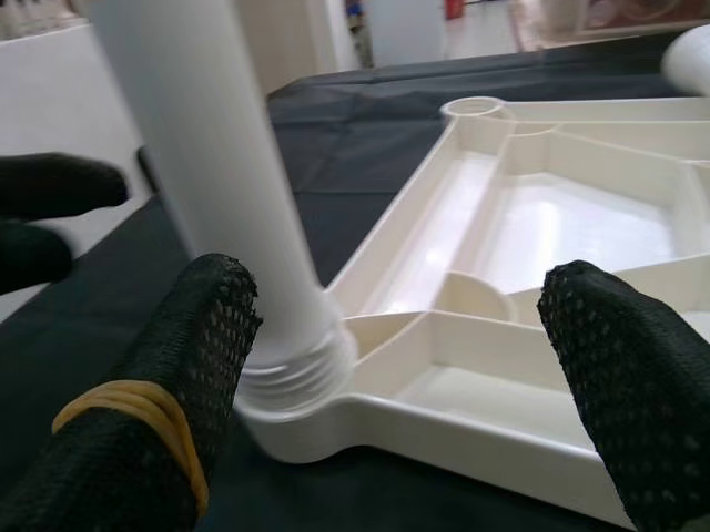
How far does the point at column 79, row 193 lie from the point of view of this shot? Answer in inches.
around 8.1 in
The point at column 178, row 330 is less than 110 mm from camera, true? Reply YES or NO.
YES
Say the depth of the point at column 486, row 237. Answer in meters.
around 0.311 m
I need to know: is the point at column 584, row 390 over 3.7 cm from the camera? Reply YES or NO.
YES
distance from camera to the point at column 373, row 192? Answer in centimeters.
around 41.7 cm
